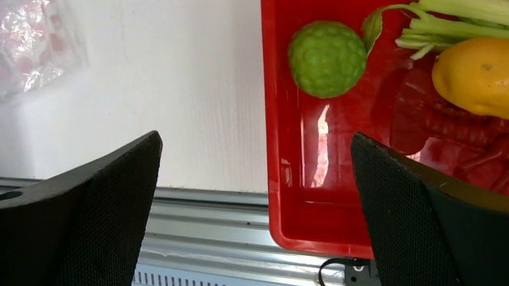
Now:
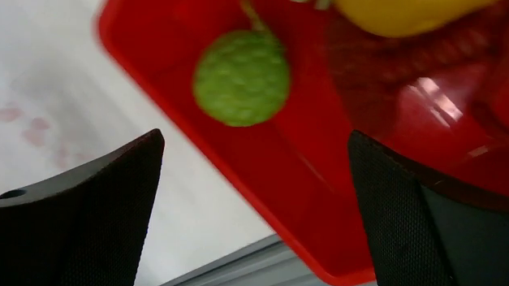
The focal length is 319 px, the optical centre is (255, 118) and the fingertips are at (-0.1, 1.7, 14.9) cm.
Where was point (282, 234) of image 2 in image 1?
[273, 184]
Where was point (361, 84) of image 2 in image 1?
[412, 116]
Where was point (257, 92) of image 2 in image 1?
[343, 74]
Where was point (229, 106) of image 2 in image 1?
[319, 68]
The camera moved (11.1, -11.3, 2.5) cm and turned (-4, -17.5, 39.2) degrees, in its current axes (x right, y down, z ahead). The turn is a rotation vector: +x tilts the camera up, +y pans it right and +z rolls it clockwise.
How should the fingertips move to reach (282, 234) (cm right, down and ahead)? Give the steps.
In image 1: (273, 184)
Lens distortion: small
With the camera's turn undone = (273, 184) rotated by (4, 17.5, -39.2) degrees = (402, 105)
Shift in y = 105 - 234 = -129 px
Pixels from centre = 105 - 118 = -13 px
Depth = (focal length × move down - pixels from centre × move ahead) / shift = (319 × (-11.3) - (-13) × 2.5) / (-129) = (-3604.7 - (-32.5)) / (-129) = -3572.2 / (-129) = 27.7 cm
Right of the camera = (x - centre x) × depth / focal length = (282 - 255) × 27.7 / 319 = 2.3 cm
Down from the camera = (y - centre y) × depth / focal length = (234 - 118) × 27.7 / 319 = 10.1 cm
From the fingertips = (right, down, depth) - fingertips = (2.3, 10.1, 27.7) - (-0.1, 1.7, 14.9) = (2.4, 8.4, 12.8) cm
Is that point where the fingertips would close? no
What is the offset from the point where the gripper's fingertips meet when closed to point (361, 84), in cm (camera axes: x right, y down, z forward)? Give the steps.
In image 1: (412, 116)
Lens distortion: small
With the camera's turn undone = (412, 116) rotated by (4, 17.5, -39.2) degrees = (497, -68)
Shift in y = -68 - 84 = -152 px
Pixels from centre = -68 - 118 = -186 px
Depth = (focal length × move down - pixels from centre × move ahead) / shift = (319 × (-11.3) - (-186) × 2.5) / (-152) = (-3604.7 - (-465)) / (-152) = -3139.7 / (-152) = 20.7 cm
Right of the camera = (x - centre x) × depth / focal length = (361 - 255) × 20.7 / 319 = 6.9 cm
Down from the camera = (y - centre y) × depth / focal length = (84 - 118) × 20.7 / 319 = -2.2 cm
From the fingertips = (right, down, depth) - fingertips = (6.9, -2.2, 20.7) - (-0.1, 1.7, 14.9) = (7.0, -3.9, 5.8) cm
Is that point where the fingertips would close? no
